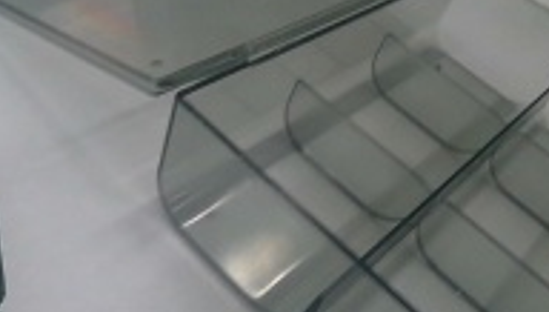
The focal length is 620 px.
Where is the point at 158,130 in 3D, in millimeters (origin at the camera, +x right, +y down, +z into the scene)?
(-41, -9, 215)

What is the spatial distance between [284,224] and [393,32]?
134mm

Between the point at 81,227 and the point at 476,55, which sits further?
the point at 476,55

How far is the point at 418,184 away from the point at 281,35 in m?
0.08

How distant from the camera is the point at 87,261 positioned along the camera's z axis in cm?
17.2

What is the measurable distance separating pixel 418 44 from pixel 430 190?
0.09m

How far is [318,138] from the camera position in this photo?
0.771 feet

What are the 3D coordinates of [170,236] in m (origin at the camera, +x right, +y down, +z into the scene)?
(-0.032, 0.024, 0.187)

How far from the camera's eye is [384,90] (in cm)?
26.9

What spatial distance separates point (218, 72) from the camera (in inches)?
6.91

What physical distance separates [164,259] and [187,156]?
0.112 feet

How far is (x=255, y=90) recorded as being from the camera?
0.654 ft

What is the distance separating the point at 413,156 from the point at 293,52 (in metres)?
0.07

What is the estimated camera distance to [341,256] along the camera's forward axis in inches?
5.70

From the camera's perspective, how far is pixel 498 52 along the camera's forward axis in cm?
29.1

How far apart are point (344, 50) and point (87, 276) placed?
0.12 m

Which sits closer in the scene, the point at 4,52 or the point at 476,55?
the point at 4,52

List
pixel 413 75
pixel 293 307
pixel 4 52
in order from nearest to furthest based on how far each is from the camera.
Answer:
pixel 293 307
pixel 4 52
pixel 413 75

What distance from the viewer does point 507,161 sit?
26.1 centimetres

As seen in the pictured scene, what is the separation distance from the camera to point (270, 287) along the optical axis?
0.559ft

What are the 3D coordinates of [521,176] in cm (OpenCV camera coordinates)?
(10.0, 0.8, 25.8)

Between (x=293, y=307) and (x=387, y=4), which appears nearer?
(x=293, y=307)

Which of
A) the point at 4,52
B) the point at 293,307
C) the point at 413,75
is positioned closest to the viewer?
the point at 293,307
